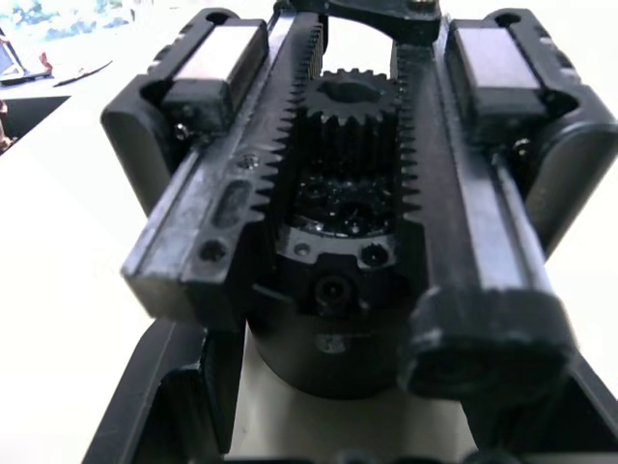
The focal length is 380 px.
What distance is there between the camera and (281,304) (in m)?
0.057

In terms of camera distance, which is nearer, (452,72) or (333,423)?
(452,72)

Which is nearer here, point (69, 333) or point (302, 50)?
point (302, 50)

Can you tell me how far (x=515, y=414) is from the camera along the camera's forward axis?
0.062m

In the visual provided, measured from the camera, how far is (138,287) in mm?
47

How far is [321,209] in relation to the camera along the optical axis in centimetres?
6.0

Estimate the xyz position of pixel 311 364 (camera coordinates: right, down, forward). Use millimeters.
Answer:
(1, 26, 73)

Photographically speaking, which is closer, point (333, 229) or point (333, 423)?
point (333, 229)

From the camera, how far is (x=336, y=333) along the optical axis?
0.200 ft

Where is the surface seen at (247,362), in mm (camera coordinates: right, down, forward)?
(-15, 33, 94)

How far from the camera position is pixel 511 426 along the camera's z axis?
0.206 feet

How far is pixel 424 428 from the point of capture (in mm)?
82

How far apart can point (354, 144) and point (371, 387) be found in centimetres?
5.4

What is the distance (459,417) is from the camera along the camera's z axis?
0.083 meters

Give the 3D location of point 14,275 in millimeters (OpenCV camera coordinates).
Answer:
(-100, 15, 127)

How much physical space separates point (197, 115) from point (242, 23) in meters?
0.023

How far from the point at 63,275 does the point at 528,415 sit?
0.133 meters

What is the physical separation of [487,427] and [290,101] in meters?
0.066

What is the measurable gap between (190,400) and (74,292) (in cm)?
8.0

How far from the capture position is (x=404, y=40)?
0.222 feet
